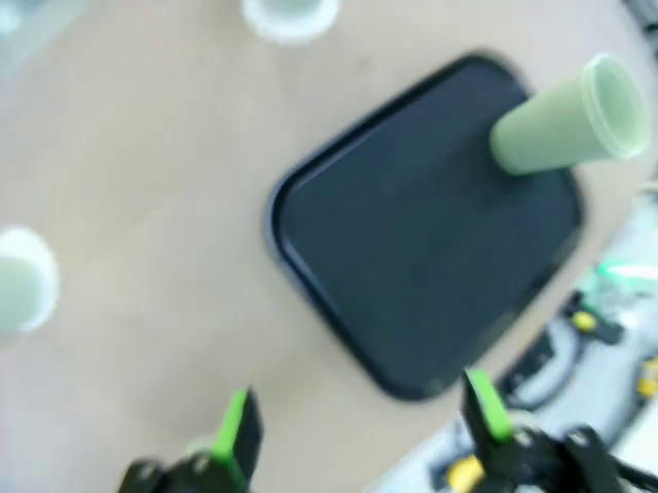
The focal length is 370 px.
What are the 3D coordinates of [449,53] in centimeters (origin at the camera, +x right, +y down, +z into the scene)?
(13.1, -21.8, 35.6)

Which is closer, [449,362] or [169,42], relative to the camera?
[169,42]

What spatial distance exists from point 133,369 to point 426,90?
1.290 feet

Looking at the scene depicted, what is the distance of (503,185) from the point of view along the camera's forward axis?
14.68 inches

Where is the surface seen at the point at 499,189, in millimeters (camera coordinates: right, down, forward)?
(182, -68, 372)

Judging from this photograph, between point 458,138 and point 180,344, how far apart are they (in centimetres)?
33.8

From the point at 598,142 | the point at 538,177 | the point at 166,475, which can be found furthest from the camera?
the point at 538,177

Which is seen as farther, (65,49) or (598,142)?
(65,49)

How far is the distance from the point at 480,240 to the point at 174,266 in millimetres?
301

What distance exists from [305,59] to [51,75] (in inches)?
10.58

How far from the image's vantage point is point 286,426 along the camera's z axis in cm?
33.3

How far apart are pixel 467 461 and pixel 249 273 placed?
46.3cm

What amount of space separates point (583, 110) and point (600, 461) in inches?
10.34

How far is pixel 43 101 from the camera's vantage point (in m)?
0.278

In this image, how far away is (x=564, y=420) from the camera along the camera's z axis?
0.590 m

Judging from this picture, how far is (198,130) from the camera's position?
31.2cm

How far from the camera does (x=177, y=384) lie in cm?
31.3

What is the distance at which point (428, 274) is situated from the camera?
1.175 feet

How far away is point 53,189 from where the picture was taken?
285 millimetres

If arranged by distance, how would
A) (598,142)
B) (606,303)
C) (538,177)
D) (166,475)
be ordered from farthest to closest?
1. (606,303)
2. (538,177)
3. (598,142)
4. (166,475)

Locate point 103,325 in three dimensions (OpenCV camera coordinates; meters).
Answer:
(-0.209, 0.067, 0.298)

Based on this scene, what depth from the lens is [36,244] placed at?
282 mm

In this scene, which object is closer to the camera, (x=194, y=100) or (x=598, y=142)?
(x=598, y=142)
